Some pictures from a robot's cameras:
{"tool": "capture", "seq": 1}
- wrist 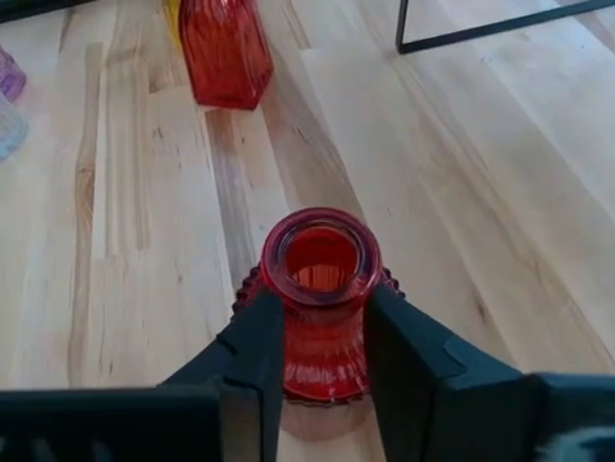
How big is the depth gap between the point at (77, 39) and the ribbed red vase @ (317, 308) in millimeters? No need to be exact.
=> ~300 millimetres
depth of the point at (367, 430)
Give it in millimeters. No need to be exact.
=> ~198 millimetres
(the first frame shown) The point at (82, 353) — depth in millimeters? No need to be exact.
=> ~227 millimetres
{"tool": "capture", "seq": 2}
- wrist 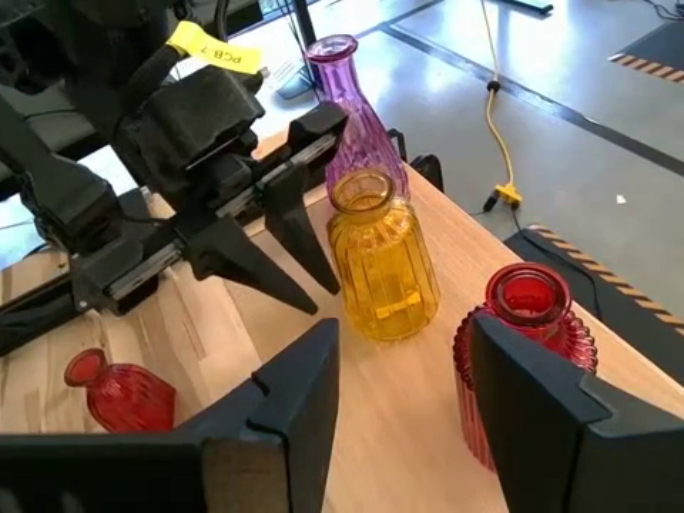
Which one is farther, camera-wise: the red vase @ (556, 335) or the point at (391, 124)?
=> The point at (391, 124)
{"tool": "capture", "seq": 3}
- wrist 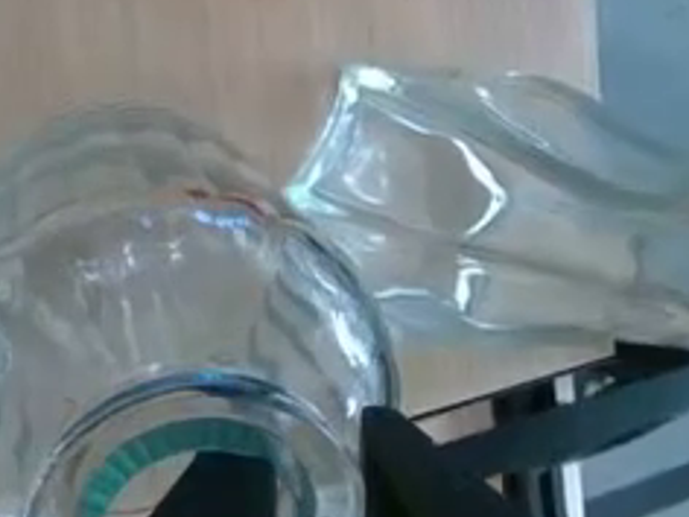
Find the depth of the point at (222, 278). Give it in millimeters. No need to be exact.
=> ~114 millimetres
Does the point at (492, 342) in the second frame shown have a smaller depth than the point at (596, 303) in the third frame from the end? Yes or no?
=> Yes
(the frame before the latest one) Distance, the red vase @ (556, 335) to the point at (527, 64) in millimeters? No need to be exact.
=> ~2572 millimetres
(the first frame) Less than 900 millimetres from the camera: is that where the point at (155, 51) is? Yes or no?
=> Yes
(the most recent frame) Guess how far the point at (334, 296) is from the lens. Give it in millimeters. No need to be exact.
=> ~119 millimetres
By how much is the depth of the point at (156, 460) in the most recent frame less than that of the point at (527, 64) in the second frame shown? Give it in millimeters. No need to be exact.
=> 2262 millimetres
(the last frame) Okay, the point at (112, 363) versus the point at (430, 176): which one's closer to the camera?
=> The point at (112, 363)
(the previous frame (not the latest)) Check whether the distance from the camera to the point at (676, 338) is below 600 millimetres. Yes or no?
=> No
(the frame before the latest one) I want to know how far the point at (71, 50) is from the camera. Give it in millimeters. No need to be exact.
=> ~241 millimetres
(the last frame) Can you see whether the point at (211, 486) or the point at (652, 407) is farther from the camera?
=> The point at (652, 407)
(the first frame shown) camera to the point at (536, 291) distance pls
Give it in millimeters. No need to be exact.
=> ~229 millimetres
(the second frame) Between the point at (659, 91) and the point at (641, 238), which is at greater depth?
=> The point at (659, 91)
